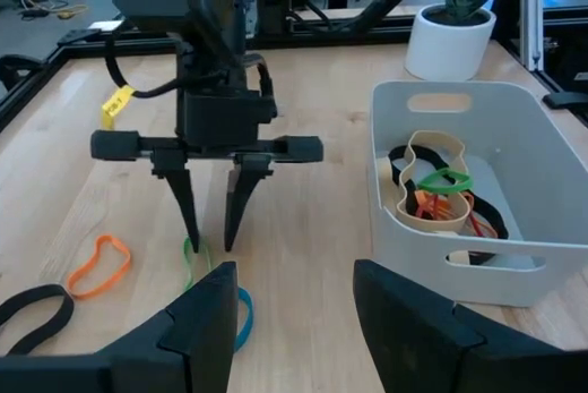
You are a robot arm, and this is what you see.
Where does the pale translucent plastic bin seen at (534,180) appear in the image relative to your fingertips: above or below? Above
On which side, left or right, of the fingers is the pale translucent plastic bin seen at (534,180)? Right
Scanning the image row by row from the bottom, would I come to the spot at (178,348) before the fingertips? Yes
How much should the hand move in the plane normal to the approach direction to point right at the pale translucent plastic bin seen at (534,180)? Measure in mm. Right by 215 mm, down by 25 mm
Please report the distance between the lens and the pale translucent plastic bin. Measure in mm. 298 mm
